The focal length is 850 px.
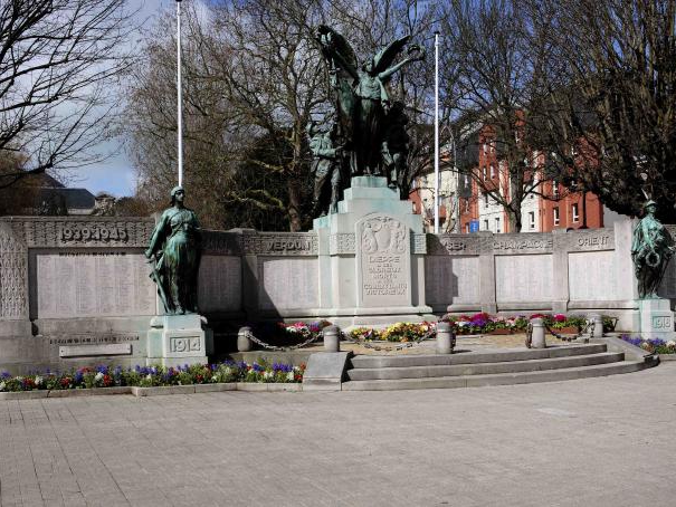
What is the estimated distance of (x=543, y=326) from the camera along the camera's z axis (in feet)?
59.7

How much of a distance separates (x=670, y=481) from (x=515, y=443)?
2371 millimetres

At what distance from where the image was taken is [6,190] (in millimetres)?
45438

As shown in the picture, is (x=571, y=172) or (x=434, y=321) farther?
(x=571, y=172)

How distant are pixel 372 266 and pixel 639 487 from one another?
14.2 metres

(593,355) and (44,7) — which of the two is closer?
(593,355)

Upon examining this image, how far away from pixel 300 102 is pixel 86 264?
2285 centimetres

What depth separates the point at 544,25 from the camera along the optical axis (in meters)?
30.5

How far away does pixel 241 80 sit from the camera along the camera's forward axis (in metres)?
40.4

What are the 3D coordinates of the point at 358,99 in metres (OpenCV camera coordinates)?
(0.54, -4.13, 22.73)

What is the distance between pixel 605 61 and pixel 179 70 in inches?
563

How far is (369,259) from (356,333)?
2.30 metres

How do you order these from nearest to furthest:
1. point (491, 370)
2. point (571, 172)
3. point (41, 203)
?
point (491, 370)
point (571, 172)
point (41, 203)

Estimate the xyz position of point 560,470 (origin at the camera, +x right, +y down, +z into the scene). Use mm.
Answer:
(2373, 2321, 8945)

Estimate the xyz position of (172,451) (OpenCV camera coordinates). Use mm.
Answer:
(-2010, 2414, 10383)

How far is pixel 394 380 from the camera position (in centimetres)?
1622

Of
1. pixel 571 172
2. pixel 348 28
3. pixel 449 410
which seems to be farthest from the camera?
pixel 348 28

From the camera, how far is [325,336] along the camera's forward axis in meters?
17.0

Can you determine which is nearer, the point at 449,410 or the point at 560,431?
the point at 560,431

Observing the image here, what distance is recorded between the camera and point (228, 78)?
39007 mm

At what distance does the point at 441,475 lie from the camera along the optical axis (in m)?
8.85

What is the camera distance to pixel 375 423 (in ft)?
39.7

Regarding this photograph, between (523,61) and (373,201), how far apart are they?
17420 millimetres
